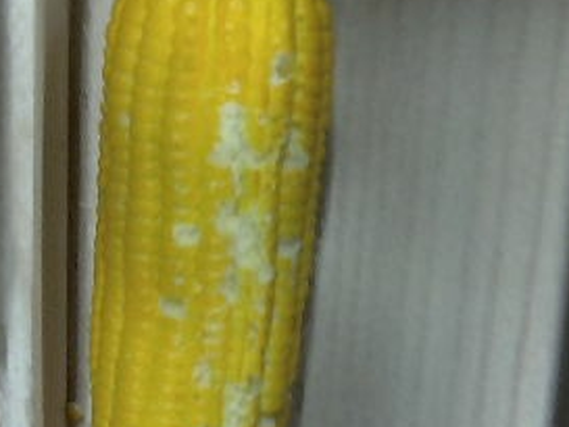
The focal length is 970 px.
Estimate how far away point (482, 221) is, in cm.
26.3
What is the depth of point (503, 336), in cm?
26.9
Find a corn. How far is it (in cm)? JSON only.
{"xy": [219, 44], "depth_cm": 19.9}
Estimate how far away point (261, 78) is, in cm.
20.0
